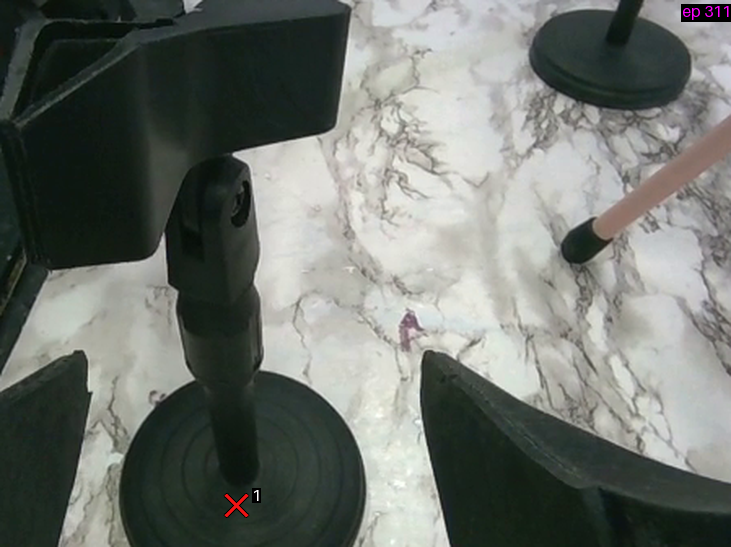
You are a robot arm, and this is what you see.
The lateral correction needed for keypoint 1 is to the left.
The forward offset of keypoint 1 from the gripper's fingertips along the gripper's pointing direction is 0.9 in.
